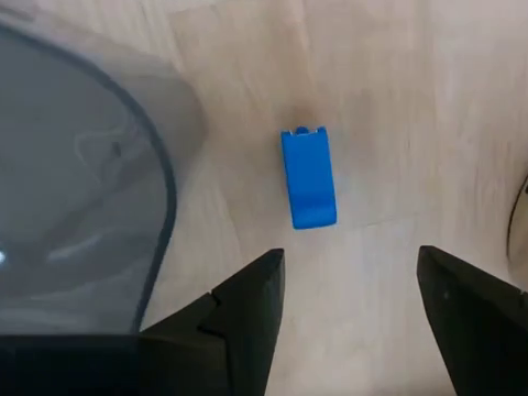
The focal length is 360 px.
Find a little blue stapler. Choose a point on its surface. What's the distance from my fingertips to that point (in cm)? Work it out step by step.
Where the fingertips would meet: at (350, 262), depth ≈ 10.9 cm
Little blue stapler: at (308, 179), depth ≈ 13.2 cm
Ahead = object depth - fingertip depth = 13.2 - 10.9 = 2.3 cm
Right of the fingertips ≈ -1.3 cm
Down from the fingertips ≈ -2.6 cm
Distance = √(ahead² + right² + down²) = √(2.3² + (-1.3)² + (-2.6)²) = 3.7 cm
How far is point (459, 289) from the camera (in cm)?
8.0
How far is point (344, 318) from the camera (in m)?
0.18
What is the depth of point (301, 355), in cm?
19.0
